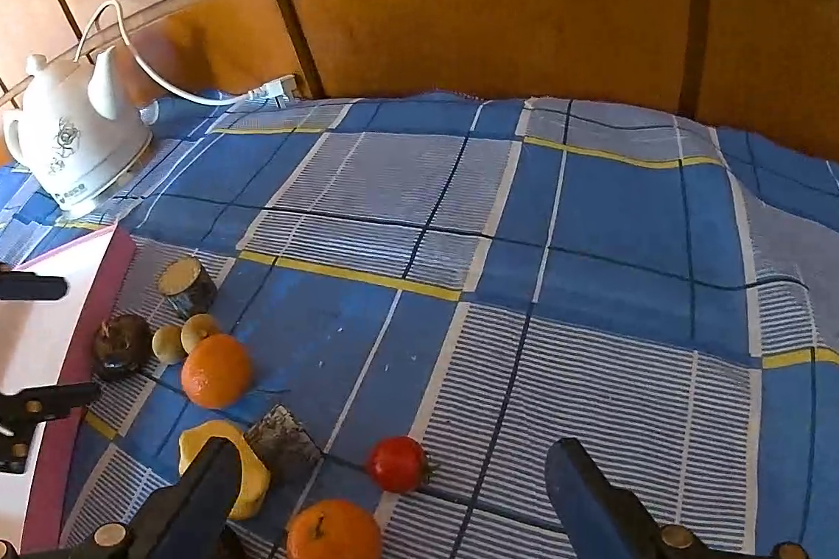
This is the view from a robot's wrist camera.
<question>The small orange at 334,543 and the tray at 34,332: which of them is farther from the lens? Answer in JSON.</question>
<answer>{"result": "tray"}</answer>
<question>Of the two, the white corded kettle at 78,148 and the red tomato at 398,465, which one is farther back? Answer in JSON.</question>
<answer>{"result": "white corded kettle"}</answer>
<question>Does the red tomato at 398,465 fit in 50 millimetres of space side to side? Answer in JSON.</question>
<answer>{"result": true}</answer>
